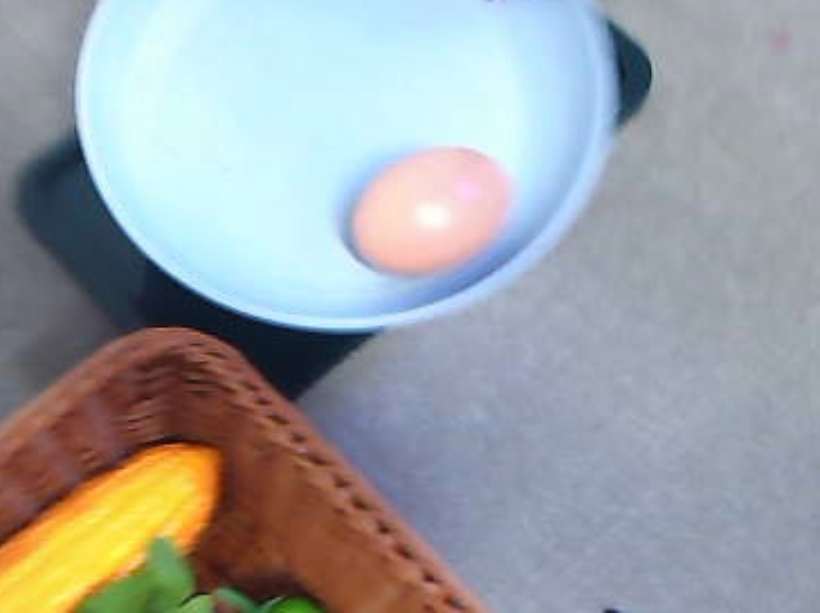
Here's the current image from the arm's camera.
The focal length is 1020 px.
Question: How wide is the egg, so I know how far to open the claw, in cm? Answer in JSON.
Answer: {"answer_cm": 5.2}

